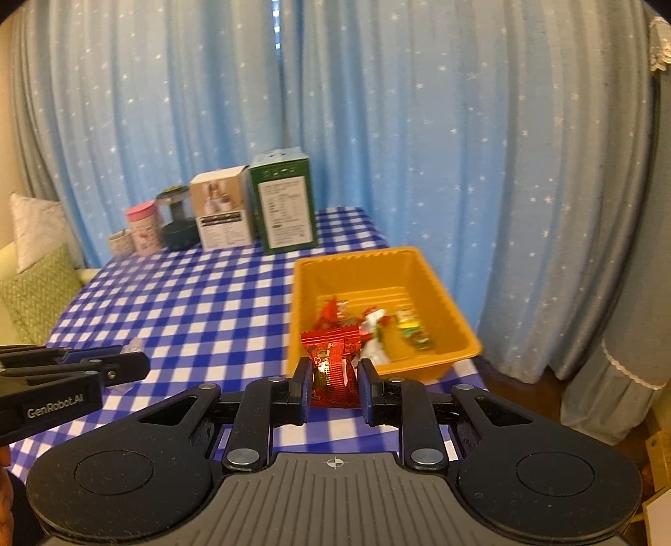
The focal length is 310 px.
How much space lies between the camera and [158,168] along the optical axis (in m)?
0.958

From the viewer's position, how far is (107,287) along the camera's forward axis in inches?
25.50

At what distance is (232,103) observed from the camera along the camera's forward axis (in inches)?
33.80

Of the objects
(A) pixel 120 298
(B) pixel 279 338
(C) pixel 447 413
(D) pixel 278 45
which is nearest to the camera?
(C) pixel 447 413

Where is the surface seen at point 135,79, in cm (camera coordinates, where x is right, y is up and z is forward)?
(-69.7, 74.5, 76.0)

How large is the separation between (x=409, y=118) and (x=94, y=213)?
137.4cm

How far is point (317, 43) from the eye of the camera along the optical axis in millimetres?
658

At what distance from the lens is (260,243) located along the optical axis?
75.3 centimetres

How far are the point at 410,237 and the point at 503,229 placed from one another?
0.324 meters

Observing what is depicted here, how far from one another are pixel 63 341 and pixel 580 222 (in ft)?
4.687

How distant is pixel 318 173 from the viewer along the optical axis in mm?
895

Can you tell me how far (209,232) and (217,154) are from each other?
377 mm

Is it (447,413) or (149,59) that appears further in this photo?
(149,59)

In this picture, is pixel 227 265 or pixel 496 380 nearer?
pixel 227 265

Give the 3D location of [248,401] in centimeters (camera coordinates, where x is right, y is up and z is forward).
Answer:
(-2.3, -3.0, 8.1)

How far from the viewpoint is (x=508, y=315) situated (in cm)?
106.7

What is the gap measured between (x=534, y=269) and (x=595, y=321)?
15.09 inches

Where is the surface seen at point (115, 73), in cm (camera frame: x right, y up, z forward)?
(-81.5, 81.1, 74.9)

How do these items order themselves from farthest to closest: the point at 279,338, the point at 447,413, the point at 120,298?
the point at 120,298
the point at 279,338
the point at 447,413

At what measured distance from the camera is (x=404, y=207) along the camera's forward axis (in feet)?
3.121

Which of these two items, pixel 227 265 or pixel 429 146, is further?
pixel 429 146

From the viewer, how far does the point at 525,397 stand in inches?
43.35

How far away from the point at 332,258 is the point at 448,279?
0.665 meters
